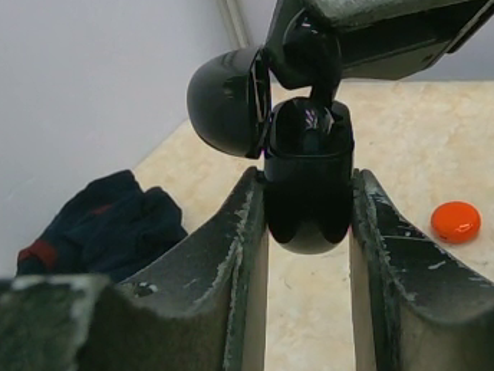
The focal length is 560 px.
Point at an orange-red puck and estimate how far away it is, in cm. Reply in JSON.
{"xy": [455, 219], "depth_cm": 55.6}
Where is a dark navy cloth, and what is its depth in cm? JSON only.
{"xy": [115, 226], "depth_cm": 60.4}
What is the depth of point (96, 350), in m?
0.038
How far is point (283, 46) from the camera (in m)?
0.134
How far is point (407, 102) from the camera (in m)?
0.816
